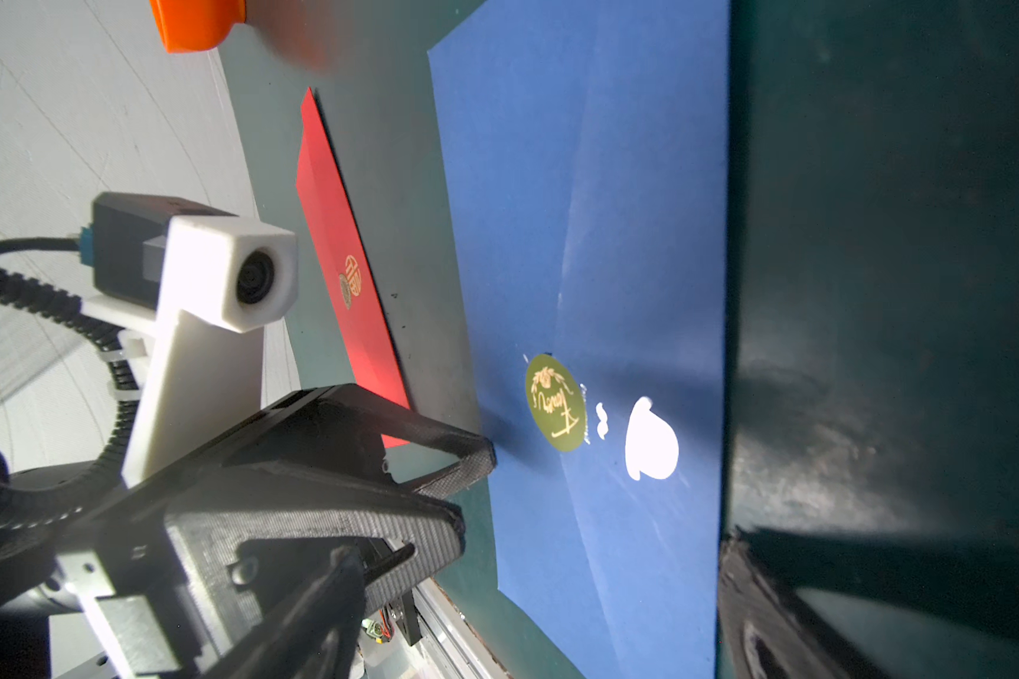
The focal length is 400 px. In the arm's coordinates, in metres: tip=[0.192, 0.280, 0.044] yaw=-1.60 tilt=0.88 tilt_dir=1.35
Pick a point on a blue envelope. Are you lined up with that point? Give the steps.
Blue envelope: at (580, 92)
Where the gripper would land, going straight down: (629, 506)
Gap right in the picture ≈ -0.022 m
Gap up in the picture ≈ 0.103 m
Picture right, in the arm's axes = (cos(yaw), sin(yaw)) = (cos(-1.60), sin(-1.60)) = (-0.029, -1.000)
Picture up, in the arm's axes = (-sin(yaw), cos(yaw)) = (1.000, -0.029)
Move = gap right × picture right + gap up × picture up = -0.022 × (-0.029, -1.000) + 0.103 × (1.000, -0.029) = (0.104, 0.019) m
Goal = tip + move = (0.192, 0.280) + (0.104, 0.019) = (0.296, 0.299) m
Length of the move = √(0.104² + 0.019²) = 0.106 m
Lined up (within 0.02 m)? 0.106 ≥ 0.02, so no
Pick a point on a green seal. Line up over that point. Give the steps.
Green seal: at (557, 404)
Where the gripper would land, going straight down: (629, 506)
Gap right in the picture ≈ -0.031 m
Gap up in the picture ≈ 0.020 m
Picture right, in the arm's axes = (cos(yaw), sin(yaw)) = (cos(-1.60), sin(-1.60)) = (-0.029, -1.000)
Picture up, in the arm's axes = (-sin(yaw), cos(yaw)) = (1.000, -0.029)
Move = gap right × picture right + gap up × picture up = -0.031 × (-0.029, -1.000) + 0.020 × (1.000, -0.029) = (0.021, 0.030) m
Goal = tip + move = (0.192, 0.280) + (0.021, 0.030) = (0.213, 0.310) m
Length of the move = √(0.021² + 0.030²) = 0.037 m
Already lined up (within 0.02 m)? 0.037 ≥ 0.02, so no
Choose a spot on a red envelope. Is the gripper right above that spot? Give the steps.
Red envelope: at (320, 190)
Where the gripper would land, going straight down: (629, 506)
Gap right in the picture ≈ -0.271 m
Gap up in the picture ≈ 0.089 m
Picture right, in the arm's axes = (cos(yaw), sin(yaw)) = (cos(-1.60), sin(-1.60)) = (-0.029, -1.000)
Picture up, in the arm's axes = (-sin(yaw), cos(yaw)) = (1.000, -0.029)
Move = gap right × picture right + gap up × picture up = -0.271 × (-0.029, -1.000) + 0.089 × (1.000, -0.029) = (0.097, 0.268) m
Goal = tip + move = (0.192, 0.280) + (0.097, 0.268) = (0.289, 0.548) m
Length of the move = √(0.097² + 0.268²) = 0.285 m
Lined up (within 0.02 m)? 0.285 ≥ 0.02, so no
